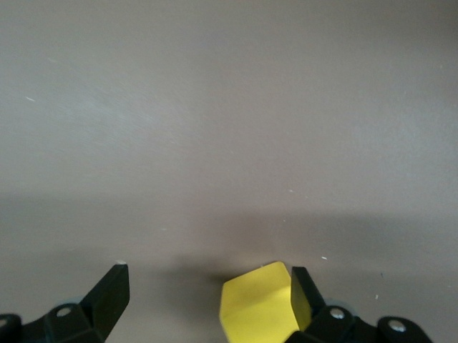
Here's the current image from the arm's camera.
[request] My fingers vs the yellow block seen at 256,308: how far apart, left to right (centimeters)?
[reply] right by 2.6 centimeters
